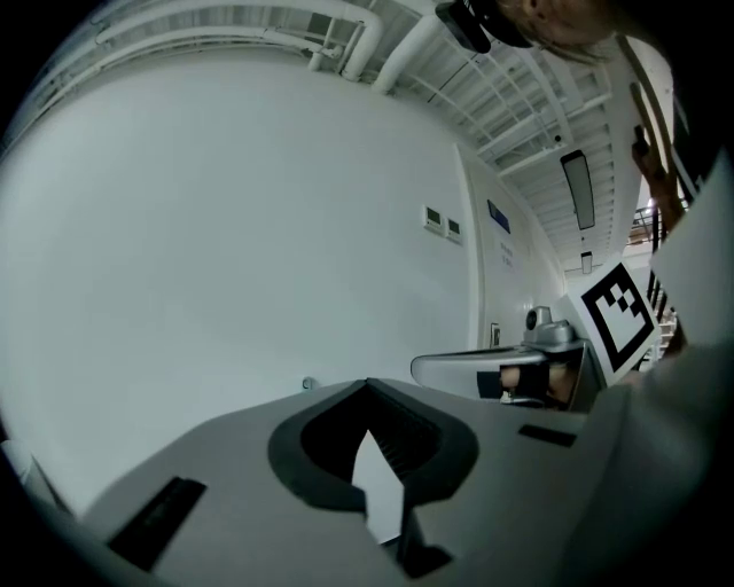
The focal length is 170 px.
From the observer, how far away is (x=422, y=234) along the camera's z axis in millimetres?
556

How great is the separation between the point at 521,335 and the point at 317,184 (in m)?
1.363

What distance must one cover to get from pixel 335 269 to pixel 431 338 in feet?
1.197

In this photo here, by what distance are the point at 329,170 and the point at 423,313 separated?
51.0cm

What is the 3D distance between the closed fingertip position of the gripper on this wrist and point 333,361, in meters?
0.303

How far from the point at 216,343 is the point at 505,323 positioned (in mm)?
1159

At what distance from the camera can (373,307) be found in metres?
0.442

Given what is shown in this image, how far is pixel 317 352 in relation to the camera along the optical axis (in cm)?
36.7

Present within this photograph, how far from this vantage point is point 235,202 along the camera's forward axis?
1.037ft

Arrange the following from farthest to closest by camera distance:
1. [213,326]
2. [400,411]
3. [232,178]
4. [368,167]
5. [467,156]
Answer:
[467,156] → [368,167] → [232,178] → [213,326] → [400,411]

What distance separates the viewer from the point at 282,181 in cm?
36.9

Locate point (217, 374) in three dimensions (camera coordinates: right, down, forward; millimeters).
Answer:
(-305, 167, 267)

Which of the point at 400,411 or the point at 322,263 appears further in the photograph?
the point at 322,263

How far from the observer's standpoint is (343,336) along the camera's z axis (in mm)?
398

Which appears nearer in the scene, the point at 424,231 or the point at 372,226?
the point at 372,226

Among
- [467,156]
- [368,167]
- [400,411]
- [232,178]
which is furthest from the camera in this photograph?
[467,156]

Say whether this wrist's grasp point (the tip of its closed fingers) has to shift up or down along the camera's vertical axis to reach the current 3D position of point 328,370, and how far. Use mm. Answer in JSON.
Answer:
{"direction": "down", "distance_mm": 127}

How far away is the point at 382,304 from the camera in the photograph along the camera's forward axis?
0.455m

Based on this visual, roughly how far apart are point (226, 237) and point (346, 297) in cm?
30.6

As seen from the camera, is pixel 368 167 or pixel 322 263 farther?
pixel 368 167

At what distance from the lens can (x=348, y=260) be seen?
1.394 feet

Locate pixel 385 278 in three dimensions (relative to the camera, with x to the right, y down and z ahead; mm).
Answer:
(51, -40, 469)

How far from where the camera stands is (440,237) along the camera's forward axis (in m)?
0.598

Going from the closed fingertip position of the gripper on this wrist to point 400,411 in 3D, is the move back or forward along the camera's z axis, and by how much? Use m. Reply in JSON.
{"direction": "back", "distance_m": 0.041}

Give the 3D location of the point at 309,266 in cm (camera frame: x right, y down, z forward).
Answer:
(-13.3, -5.9, 38.1)

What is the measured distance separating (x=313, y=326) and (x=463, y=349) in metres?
0.556

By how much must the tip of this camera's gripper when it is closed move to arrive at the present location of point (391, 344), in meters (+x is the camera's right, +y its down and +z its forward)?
(0.058, 0.088, 0.345)
